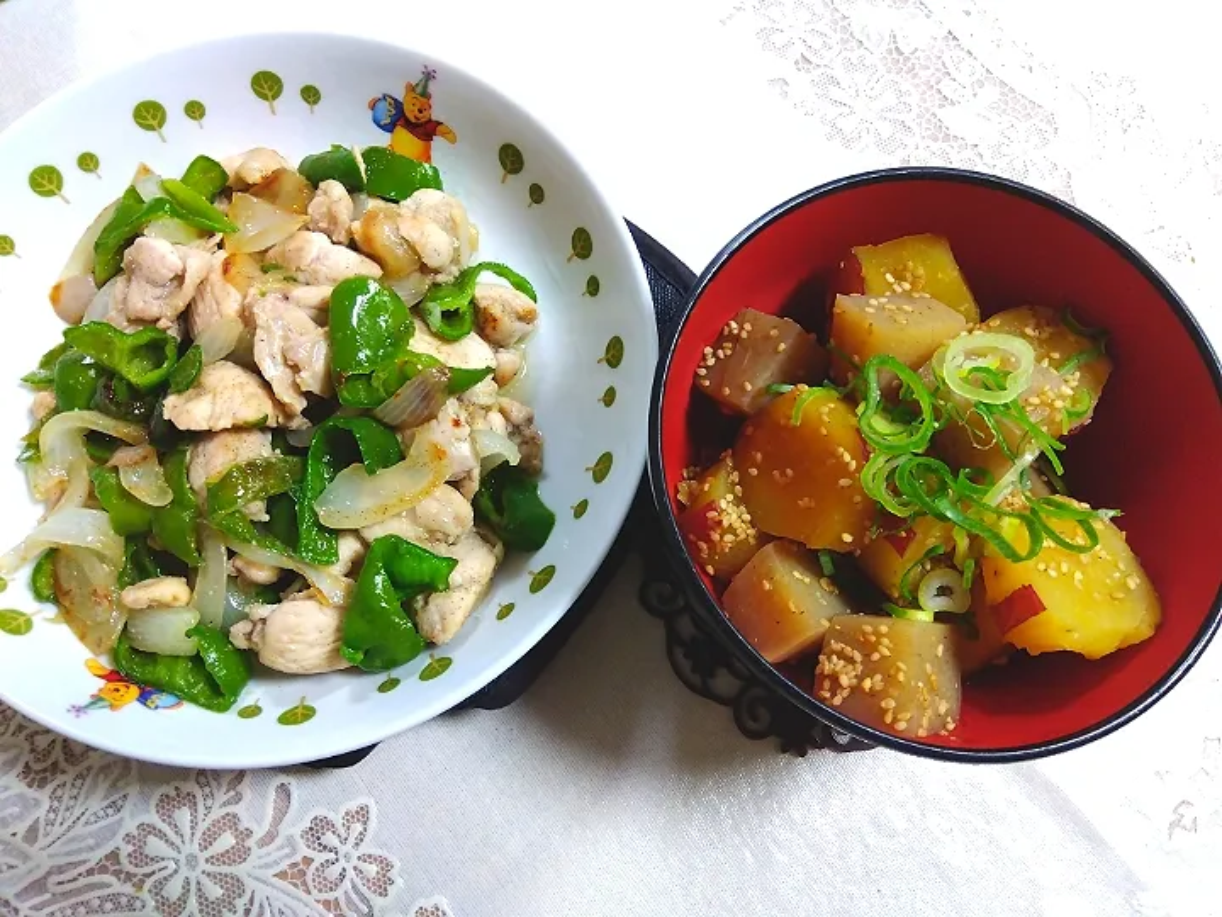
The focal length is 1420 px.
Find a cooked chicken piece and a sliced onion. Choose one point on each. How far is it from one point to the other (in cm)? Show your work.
Cooked chicken piece: at (223, 401), depth ≈ 42.8 cm
Sliced onion: at (382, 489), depth ≈ 43.3 cm
Gap across the image ≈ 5.4 cm
Depth gap = 43.3 − 42.8 = 0.5 cm
Distance = √(gap across the image² + depth gap²) = √(5.4² + 0.5²) = 5.4 cm
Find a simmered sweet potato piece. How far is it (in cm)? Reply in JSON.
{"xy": [1073, 595], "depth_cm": 36.5}
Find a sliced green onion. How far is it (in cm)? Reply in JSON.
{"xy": [988, 359], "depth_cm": 37.9}
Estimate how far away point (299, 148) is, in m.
0.50
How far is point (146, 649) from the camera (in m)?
0.43
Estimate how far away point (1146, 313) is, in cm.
38.5
